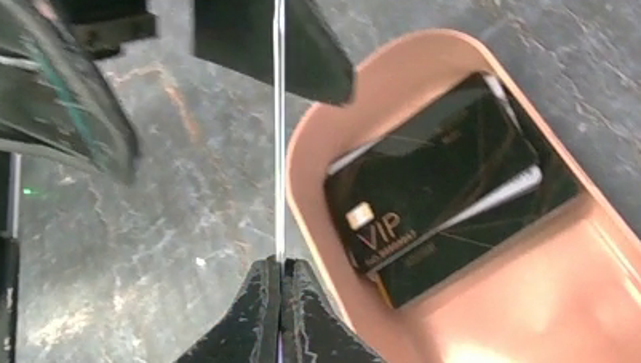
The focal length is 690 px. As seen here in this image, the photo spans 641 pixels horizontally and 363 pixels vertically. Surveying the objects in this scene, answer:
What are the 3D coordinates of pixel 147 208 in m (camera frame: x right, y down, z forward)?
(-0.105, 0.016, 0.413)

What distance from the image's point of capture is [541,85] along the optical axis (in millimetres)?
299

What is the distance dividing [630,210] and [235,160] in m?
0.21

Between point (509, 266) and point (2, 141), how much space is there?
0.613 ft

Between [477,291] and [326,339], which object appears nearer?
[326,339]

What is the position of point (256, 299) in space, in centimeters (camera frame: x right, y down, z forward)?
(-1.1, 2.0, 11.5)

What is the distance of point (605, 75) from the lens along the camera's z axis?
0.935ft

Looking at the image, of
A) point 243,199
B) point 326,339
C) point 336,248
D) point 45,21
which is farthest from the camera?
point 243,199

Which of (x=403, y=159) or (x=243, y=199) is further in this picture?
(x=243, y=199)

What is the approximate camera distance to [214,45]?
0.25m

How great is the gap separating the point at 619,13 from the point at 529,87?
45 millimetres

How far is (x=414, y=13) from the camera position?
1.154 ft

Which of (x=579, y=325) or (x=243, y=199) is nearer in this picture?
(x=579, y=325)

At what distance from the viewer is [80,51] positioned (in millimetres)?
159

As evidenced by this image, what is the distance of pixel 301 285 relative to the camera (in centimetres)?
12.3

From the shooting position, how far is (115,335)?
15.34 inches

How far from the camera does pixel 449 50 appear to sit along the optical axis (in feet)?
0.95

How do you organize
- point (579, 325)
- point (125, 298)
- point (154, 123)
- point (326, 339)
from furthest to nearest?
point (154, 123), point (125, 298), point (579, 325), point (326, 339)

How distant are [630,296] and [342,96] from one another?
0.12m

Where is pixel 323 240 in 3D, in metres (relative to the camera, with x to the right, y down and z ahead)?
(0.001, 0.025, 0.292)

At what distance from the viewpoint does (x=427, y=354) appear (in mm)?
275

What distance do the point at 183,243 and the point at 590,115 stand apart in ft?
0.73

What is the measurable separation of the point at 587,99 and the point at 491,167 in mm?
50
